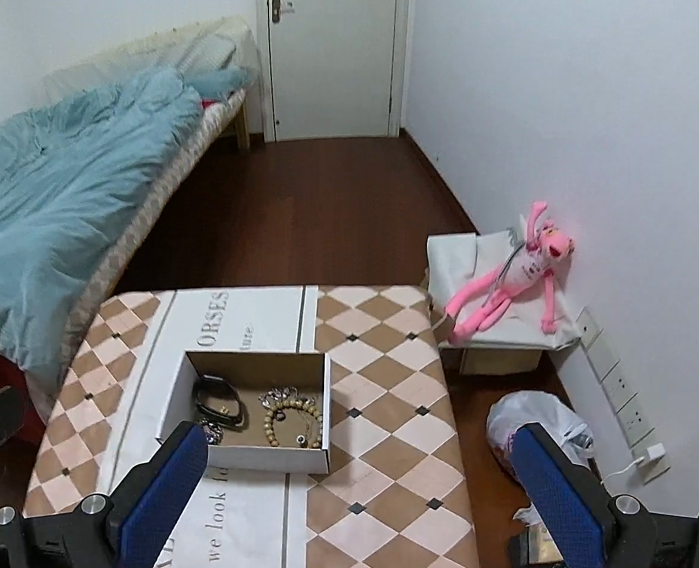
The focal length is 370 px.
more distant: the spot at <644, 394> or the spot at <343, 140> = The spot at <343, 140>.
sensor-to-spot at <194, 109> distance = 126.2 cm.
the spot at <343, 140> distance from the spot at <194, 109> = 131.5 cm.
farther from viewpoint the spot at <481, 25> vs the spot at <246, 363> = The spot at <481, 25>.
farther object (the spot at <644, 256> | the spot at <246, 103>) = The spot at <246, 103>.
